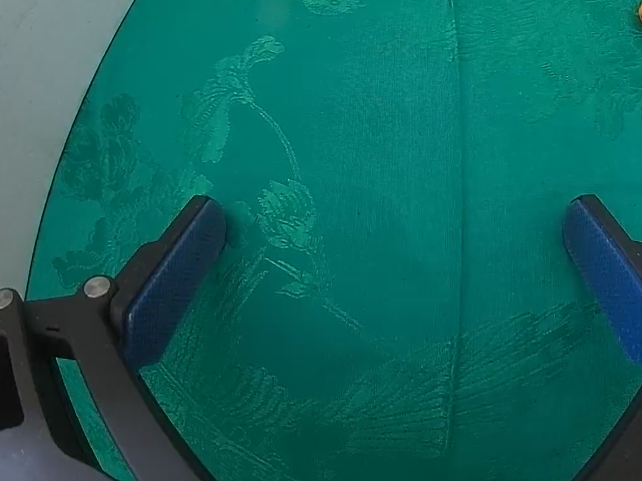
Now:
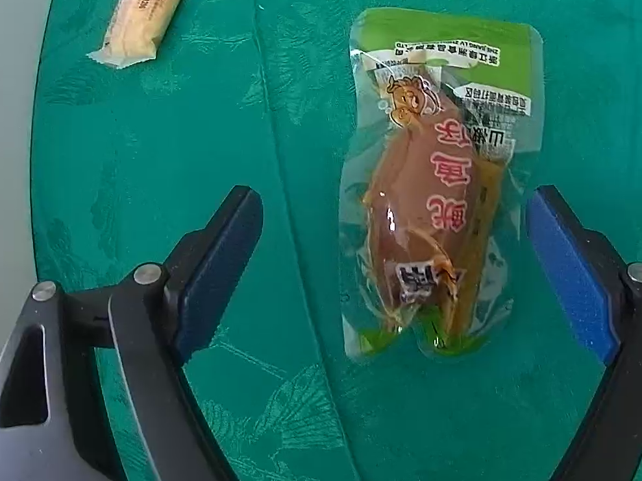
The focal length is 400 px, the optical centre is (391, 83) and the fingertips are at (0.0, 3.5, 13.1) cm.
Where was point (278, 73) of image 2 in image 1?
[468, 31]
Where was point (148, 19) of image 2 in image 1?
out of view
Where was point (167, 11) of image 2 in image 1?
out of view
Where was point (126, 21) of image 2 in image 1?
out of view
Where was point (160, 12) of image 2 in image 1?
out of view
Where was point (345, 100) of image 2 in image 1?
[534, 73]
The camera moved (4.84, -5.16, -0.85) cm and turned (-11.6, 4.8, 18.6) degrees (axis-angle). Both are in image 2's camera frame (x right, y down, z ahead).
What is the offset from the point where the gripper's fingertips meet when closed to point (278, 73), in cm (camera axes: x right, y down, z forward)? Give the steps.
Match in image 1: (468, 31)
Lens distortion: small
Without the rotation = (468, 31) rotated by (11.6, -4.8, -18.6) degrees = (403, -70)
Shift in y = -70 - 73 = -143 px
Pixels from centre = -70 - 83 = -153 px
Depth = (focal length * move down - pixels from centre * move ahead) / shift = (400 * (-5.16) - (-153) * (-0.85)) / (-143) = (-2064 - 130.05) / (-143) = -2194.05 / (-143) = 15.3 cm
Right of the camera = (x - centre x) * depth / focal length = (278 - 391) * 15.3 / 400 = -4.3 cm
Down from the camera = (y - centre y) * depth / focal length = (73 - 83) * 15.3 / 400 = -0.4 cm
From the fingertips = (right, down, depth) - fingertips = (-4.3, -0.4, 15.3) - (0.0, 3.5, 13.1) = (-4.3, -3.9, 2.2) cm
Would closing now pinch that exact spot? no
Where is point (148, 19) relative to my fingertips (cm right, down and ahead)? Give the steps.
Match in image 1: out of view, so can't triangulate
Estimated depth ≈ 15.4 cm
Right of the camera ≈ -10.9 cm
Down from the camera ≈ -2.9 cm
From the fingertips = (right, down, depth) - fingertips = (-10.9, -2.9, 15.4) - (0.0, 3.5, 13.1) = (-10.9, -6.4, 2.3) cm
Would closing now pinch that exact spot? no
